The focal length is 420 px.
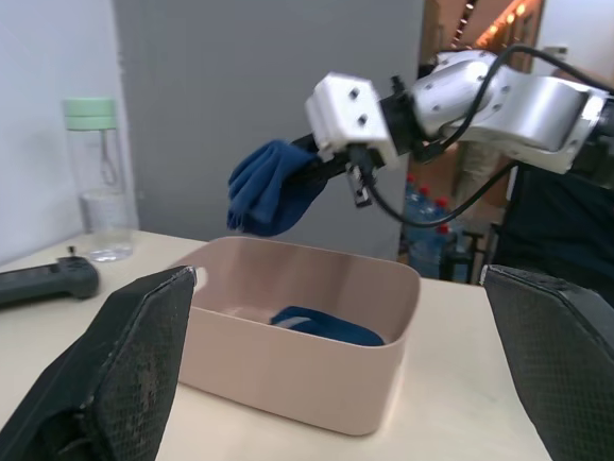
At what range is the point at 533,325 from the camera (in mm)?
81

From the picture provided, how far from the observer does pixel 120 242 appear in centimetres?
68.8

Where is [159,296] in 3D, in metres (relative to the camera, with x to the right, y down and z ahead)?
(-0.027, 0.012, 0.078)

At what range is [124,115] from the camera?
85.0 centimetres

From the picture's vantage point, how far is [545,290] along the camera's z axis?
77 mm

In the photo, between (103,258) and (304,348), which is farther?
(103,258)

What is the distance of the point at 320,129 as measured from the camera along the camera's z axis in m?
0.300

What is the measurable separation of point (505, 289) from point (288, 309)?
35.0 centimetres

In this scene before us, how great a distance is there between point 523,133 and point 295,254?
0.864ft

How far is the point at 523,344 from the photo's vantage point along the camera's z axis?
3.34 inches

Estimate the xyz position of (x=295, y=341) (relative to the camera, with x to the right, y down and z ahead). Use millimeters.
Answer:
(-9, 83, 315)

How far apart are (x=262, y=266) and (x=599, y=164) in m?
0.340

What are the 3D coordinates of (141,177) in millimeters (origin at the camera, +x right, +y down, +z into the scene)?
(-350, -111, 890)

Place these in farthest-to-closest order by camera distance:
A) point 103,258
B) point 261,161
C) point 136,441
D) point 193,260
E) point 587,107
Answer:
point 103,258, point 193,260, point 261,161, point 587,107, point 136,441

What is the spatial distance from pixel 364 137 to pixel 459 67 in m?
0.097

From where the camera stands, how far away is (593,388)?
2.57 inches

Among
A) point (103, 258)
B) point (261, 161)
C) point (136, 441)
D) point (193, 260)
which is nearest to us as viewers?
point (136, 441)

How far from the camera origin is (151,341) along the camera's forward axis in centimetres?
7.3

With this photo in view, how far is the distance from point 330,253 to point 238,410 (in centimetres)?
18.7

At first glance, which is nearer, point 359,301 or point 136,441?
point 136,441

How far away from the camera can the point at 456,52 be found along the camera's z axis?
33.4cm

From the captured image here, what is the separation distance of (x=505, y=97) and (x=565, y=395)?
28.7 centimetres

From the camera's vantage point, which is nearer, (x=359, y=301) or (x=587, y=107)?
(x=587, y=107)
